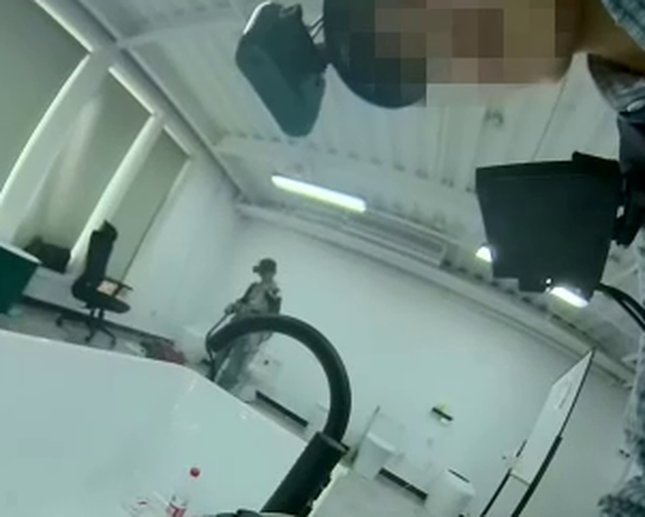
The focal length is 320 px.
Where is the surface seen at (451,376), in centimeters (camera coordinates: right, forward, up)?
(185.2, 437.5, -153.6)

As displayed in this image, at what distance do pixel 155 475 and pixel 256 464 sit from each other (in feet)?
1.428

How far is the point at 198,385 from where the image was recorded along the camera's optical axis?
1218mm

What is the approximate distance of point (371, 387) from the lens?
14.713ft

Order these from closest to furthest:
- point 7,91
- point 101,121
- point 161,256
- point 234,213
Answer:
1. point 7,91
2. point 101,121
3. point 161,256
4. point 234,213

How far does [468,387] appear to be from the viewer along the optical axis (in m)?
4.284

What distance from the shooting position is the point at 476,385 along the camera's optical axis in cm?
427.5

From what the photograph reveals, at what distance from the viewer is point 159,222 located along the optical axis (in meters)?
4.279

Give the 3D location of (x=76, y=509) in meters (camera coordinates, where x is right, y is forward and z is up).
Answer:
(-0.736, 0.599, -0.762)

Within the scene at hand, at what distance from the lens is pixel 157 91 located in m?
3.716

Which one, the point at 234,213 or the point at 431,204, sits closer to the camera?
the point at 431,204

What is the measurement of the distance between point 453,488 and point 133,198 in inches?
216.34

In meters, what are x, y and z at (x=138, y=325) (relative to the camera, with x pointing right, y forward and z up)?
(-2.705, 4.196, -0.901)

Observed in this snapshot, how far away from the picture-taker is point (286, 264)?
5355 mm

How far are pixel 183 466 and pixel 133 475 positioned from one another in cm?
20.9

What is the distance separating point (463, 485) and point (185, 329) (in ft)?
14.293

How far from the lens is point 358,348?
471.2cm

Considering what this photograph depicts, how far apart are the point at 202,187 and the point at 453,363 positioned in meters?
4.480

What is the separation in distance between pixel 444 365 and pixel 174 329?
4.210 meters

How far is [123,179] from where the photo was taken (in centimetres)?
360.9

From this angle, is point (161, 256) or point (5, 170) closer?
point (5, 170)

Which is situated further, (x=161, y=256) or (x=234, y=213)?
(x=234, y=213)

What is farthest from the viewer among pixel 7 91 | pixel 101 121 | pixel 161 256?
pixel 161 256
